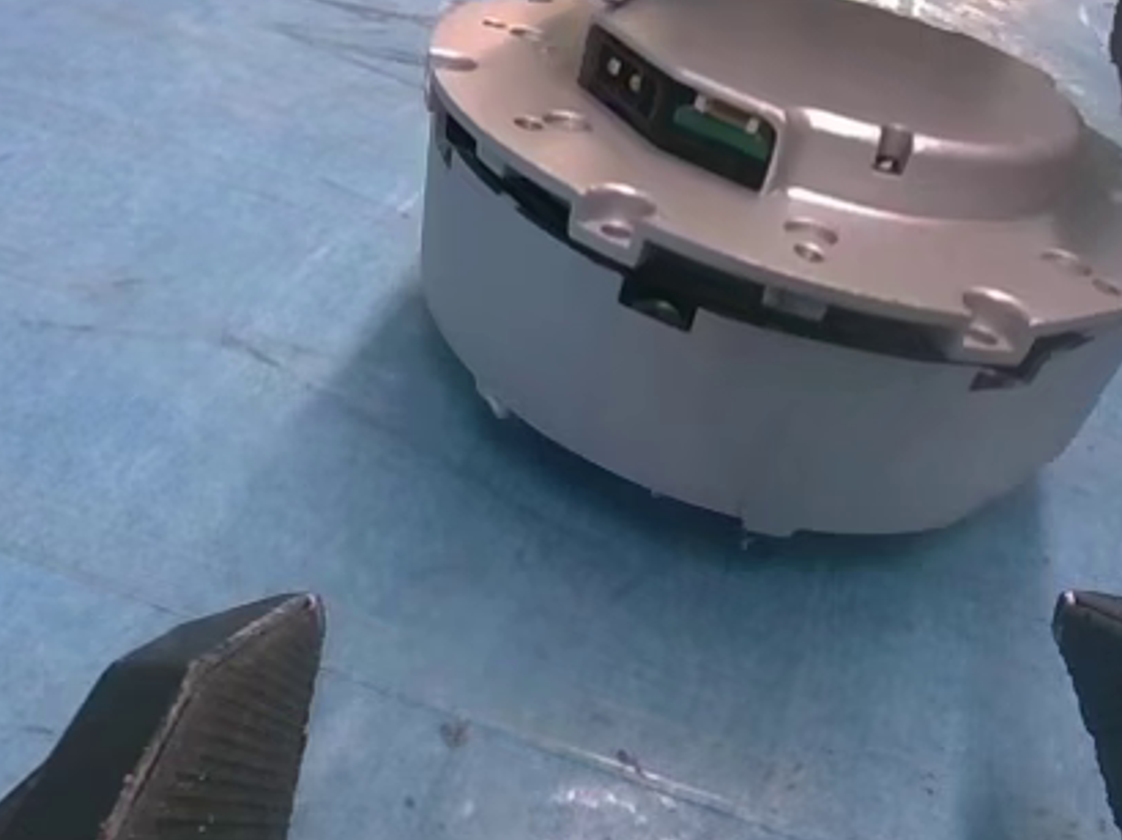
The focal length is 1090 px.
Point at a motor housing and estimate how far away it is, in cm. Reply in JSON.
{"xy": [734, 395], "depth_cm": 10.7}
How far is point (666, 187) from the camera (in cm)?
10.4
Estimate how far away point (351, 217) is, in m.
0.166
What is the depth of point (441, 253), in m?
0.123
